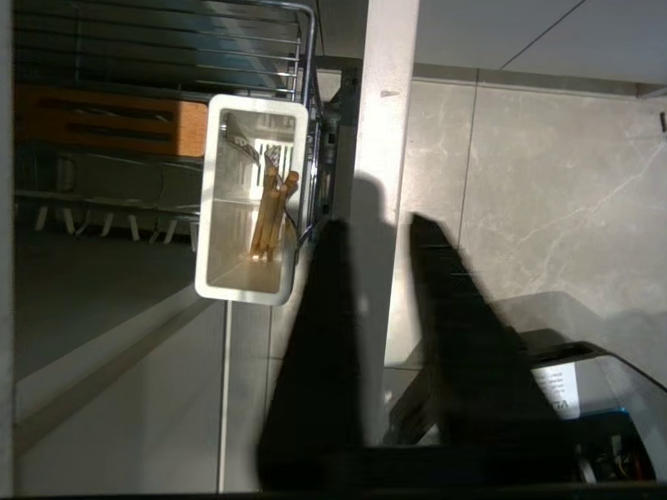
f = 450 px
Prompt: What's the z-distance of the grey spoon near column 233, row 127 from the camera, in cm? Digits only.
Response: 37.4

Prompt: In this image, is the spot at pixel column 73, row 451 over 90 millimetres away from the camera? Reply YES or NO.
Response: YES.

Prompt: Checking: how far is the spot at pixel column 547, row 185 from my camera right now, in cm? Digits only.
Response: 86.0

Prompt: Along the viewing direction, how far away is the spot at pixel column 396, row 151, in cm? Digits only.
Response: 15.6

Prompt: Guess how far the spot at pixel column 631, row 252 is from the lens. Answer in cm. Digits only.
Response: 88.7

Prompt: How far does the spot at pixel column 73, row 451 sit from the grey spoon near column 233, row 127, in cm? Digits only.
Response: 25.6

